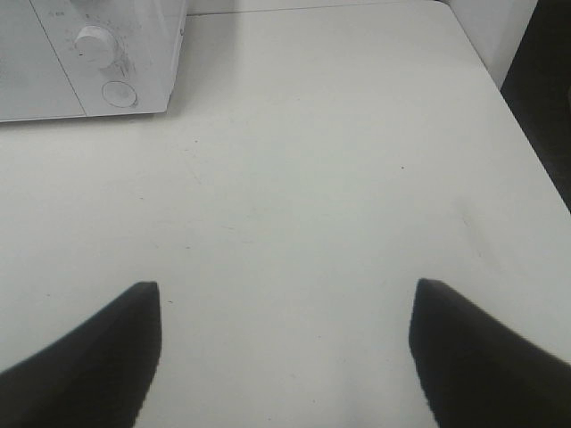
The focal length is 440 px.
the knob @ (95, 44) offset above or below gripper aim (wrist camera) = Up: 56 millimetres.
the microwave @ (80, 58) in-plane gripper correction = Left: 192 millimetres, up: 43 millimetres.
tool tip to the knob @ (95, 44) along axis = 353 millimetres.
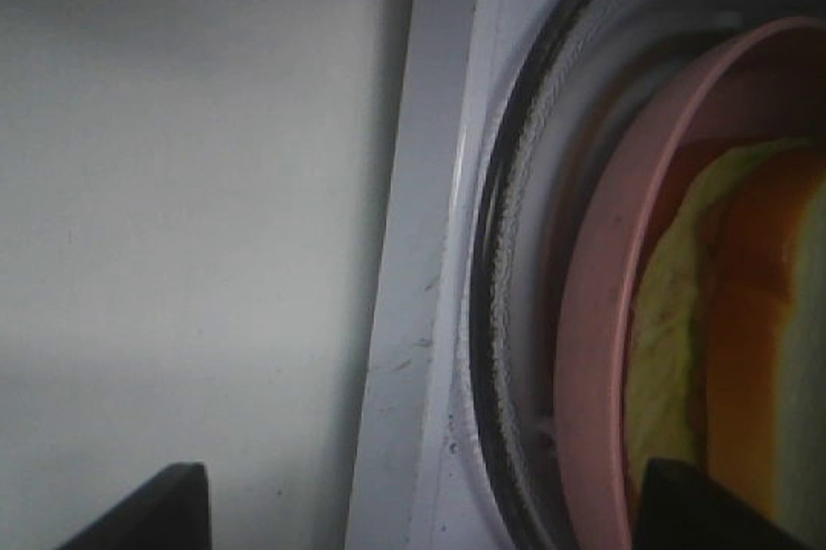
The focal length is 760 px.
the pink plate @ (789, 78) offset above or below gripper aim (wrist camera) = Up: 56 millimetres.
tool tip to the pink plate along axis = 160 millimetres.
